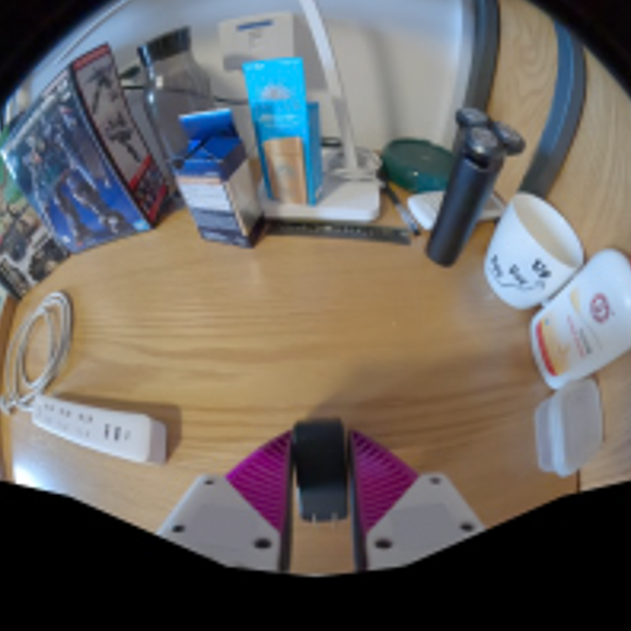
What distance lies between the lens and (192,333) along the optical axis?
24.6 centimetres

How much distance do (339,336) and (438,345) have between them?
0.289ft

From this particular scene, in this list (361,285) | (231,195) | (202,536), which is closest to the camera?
(202,536)

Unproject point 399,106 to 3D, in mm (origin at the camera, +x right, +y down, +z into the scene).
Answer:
(130, -325, 324)

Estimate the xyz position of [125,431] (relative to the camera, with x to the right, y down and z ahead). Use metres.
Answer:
(-0.157, 0.095, 0.175)

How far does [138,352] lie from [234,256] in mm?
143

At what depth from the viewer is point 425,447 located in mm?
188

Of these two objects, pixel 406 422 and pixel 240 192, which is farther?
pixel 240 192

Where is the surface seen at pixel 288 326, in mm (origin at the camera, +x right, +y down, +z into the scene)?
(-24, 10, 243)

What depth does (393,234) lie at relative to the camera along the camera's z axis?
28.8 centimetres

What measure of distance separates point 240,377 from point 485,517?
24.9cm

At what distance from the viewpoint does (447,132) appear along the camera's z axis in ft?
1.137

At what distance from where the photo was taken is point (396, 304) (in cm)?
24.8

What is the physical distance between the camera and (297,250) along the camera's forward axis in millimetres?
284

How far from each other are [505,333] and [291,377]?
20.9cm

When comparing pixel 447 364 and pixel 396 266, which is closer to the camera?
pixel 447 364

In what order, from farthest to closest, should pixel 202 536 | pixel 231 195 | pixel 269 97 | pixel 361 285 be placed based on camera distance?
1. pixel 361 285
2. pixel 231 195
3. pixel 269 97
4. pixel 202 536

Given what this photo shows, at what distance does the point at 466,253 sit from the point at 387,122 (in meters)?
0.255

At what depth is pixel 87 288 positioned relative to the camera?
0.943 feet

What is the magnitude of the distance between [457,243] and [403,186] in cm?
13.1

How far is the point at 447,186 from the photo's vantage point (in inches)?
7.86

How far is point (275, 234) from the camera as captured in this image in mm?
297

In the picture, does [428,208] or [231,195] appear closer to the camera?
[231,195]
